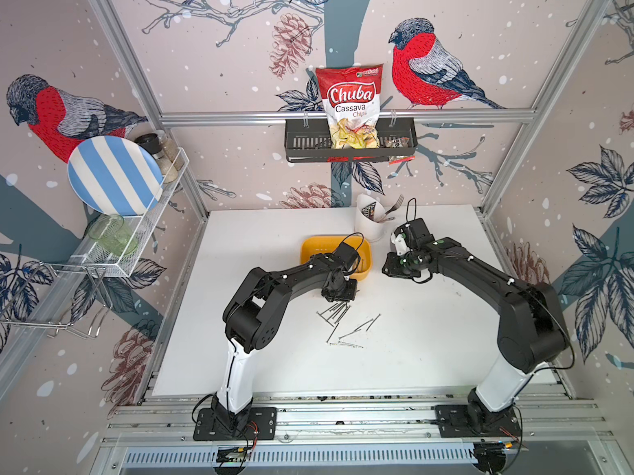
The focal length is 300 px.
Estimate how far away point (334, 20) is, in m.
0.783
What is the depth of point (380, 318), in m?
0.937
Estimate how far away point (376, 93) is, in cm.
83.0
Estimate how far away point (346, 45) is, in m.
0.834
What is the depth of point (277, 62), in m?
0.858
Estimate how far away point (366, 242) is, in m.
1.053
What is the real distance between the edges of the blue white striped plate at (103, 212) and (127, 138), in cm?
19.8
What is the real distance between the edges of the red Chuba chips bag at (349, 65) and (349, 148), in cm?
21.7
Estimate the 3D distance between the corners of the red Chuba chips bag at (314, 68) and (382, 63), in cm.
18.5
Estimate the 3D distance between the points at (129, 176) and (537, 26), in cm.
114.1
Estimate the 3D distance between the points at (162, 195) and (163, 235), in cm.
23.9
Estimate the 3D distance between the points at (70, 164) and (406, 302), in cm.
96.8
